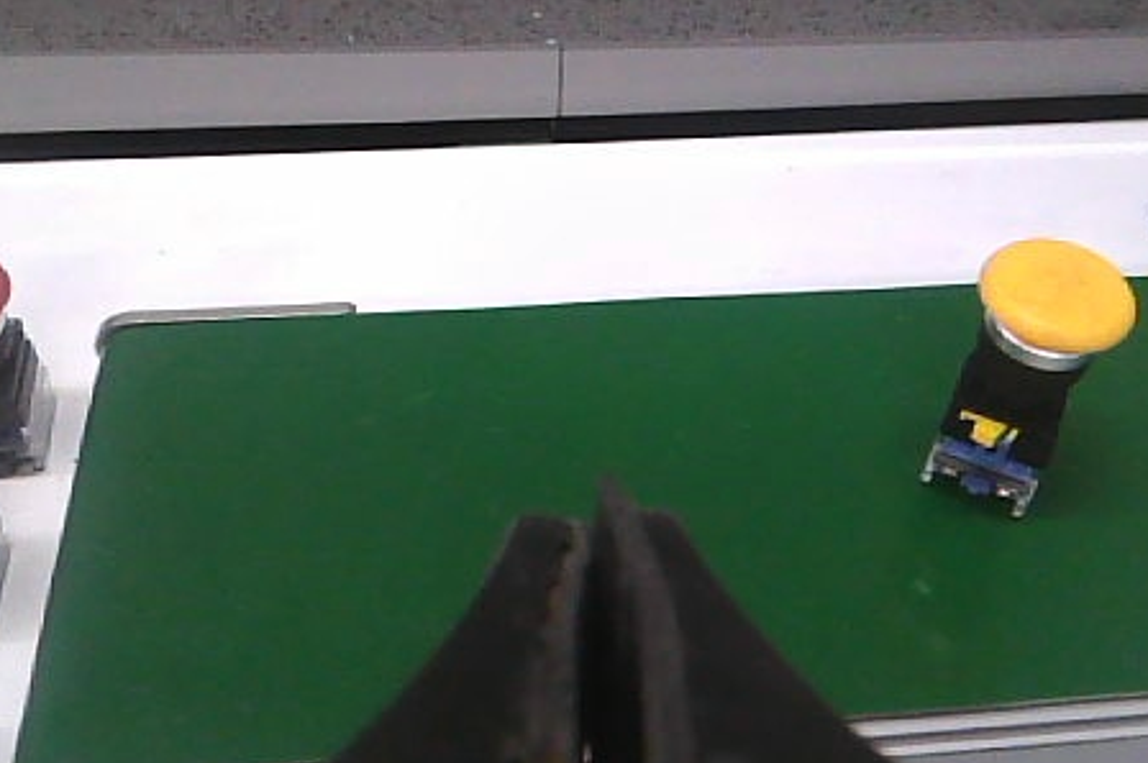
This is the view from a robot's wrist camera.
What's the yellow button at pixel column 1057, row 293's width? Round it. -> 4 cm.
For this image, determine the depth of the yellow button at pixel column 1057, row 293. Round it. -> 33 cm.
